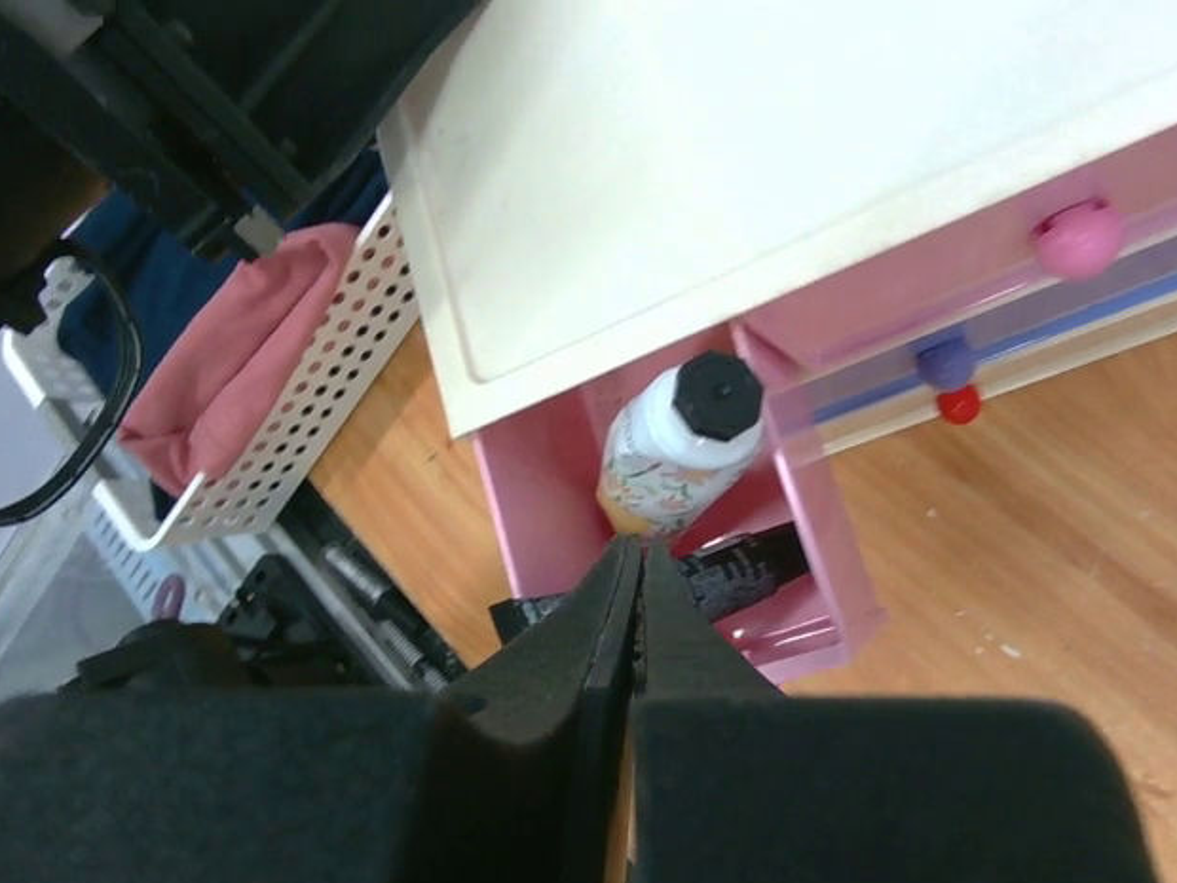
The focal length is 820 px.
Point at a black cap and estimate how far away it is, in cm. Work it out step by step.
Pixel: (720, 388)
Endpoints: (692, 360), (742, 431)
Size in the image = sqrt((742 - 692)^2 + (431 - 360)^2) = 87 px
Real size ≈ 1.6 cm
Distance = focal length * real size / size in the image = 820 * 1.6 / 87 = 15.1 cm
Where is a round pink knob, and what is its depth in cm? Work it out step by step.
Pixel: (1077, 238)
Endpoints: (1037, 258), (1124, 226)
Size in the image = sqrt((1124 - 1037)^2 + (258 - 226)^2) = 93 px
Real size ≈ 2.0 cm
Distance = focal length * real size / size in the image = 820 * 2.0 / 93 = 17.6 cm
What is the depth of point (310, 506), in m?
0.534
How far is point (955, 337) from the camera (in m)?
0.260
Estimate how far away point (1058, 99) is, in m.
0.156
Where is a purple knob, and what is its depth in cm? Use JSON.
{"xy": [942, 359], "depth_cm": 26.9}
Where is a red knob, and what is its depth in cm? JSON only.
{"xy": [965, 413], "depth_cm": 34.5}
